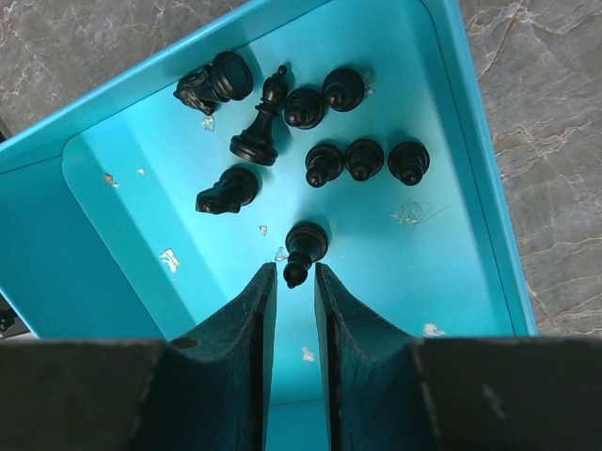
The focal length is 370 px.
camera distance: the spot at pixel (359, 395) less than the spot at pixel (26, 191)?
Yes.
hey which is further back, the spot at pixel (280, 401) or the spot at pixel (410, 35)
The spot at pixel (280, 401) sits farther back.
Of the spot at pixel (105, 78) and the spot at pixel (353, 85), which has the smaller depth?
The spot at pixel (353, 85) is closest.
